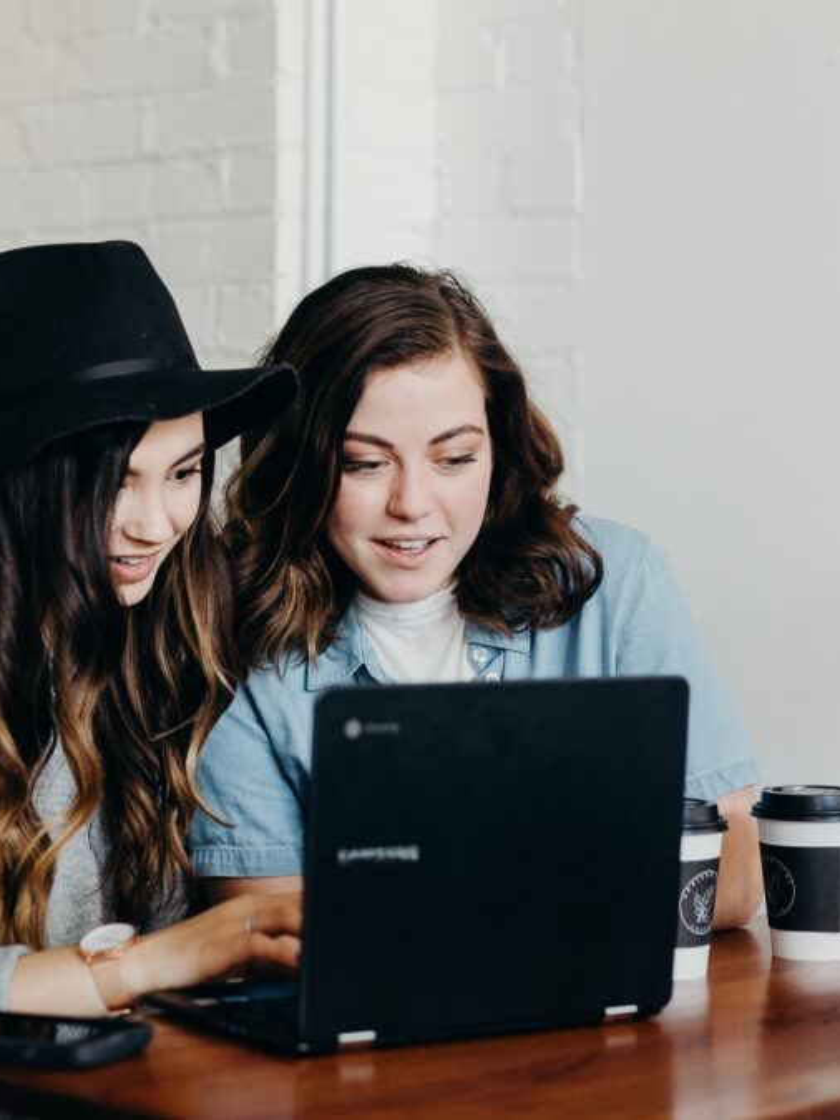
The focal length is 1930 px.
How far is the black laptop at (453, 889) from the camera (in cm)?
126.2
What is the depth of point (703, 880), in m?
1.493
